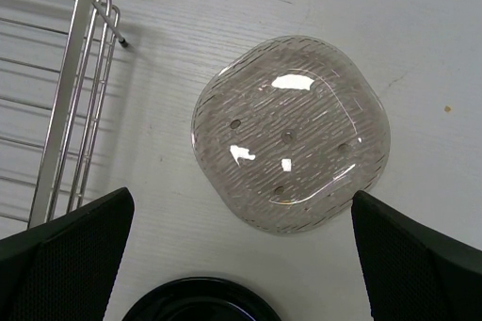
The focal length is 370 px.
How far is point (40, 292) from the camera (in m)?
0.09
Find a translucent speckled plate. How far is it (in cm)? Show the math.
Location: (291, 123)
Edges: (214, 187), (366, 81)
Span in pixels = √((366 − 214)² + (187 − 81)²) = 185 px
True span ≈ 15.4 cm
Depth = focal length × true span / span in pixels = 370 × 15.4 / 185 = 30.8 cm
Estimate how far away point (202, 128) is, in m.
0.31
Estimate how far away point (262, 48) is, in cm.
30.0
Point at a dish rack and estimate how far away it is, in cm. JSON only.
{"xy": [38, 34], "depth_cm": 31.0}
